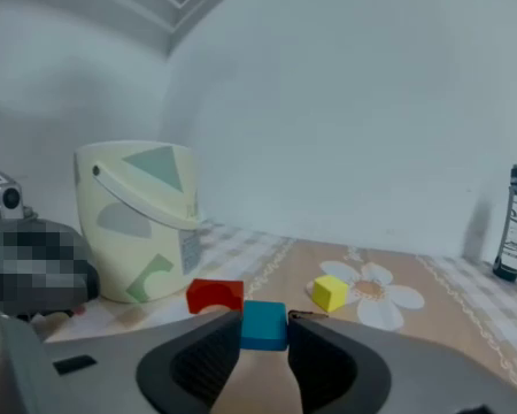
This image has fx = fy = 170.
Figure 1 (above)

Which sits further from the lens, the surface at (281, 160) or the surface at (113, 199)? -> The surface at (281, 160).
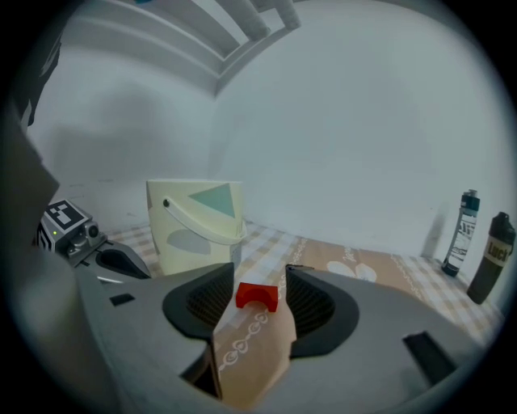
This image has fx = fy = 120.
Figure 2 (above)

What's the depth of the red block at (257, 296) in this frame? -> 16.6 centimetres.
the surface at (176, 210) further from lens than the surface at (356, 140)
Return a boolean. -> False
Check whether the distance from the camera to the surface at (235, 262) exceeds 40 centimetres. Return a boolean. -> False
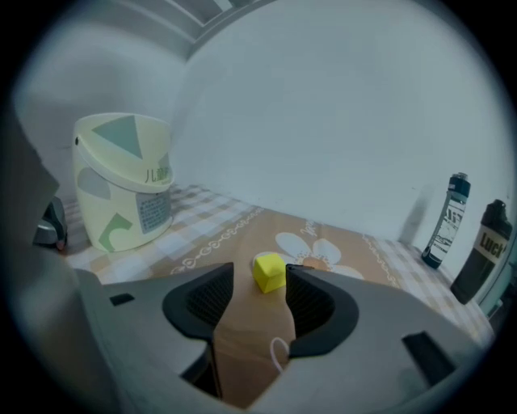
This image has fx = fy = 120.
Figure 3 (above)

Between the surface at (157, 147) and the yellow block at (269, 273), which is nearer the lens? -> The yellow block at (269, 273).
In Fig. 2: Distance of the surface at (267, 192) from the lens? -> 48.8 centimetres.
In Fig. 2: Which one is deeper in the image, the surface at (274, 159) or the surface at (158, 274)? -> The surface at (274, 159).
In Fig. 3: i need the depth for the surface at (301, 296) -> 7.8 centimetres.
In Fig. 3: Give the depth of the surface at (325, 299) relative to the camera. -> 5.4 centimetres.
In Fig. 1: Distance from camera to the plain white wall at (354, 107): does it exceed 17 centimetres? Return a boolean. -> True
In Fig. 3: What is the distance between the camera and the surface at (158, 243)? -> 15.7 centimetres.
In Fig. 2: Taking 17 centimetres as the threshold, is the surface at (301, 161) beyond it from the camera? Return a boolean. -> True
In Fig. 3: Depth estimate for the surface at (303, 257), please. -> 19.0 centimetres.
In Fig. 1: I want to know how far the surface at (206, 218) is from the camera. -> 58.1 centimetres.
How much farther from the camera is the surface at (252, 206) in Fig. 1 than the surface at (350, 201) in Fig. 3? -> 20.7 centimetres.
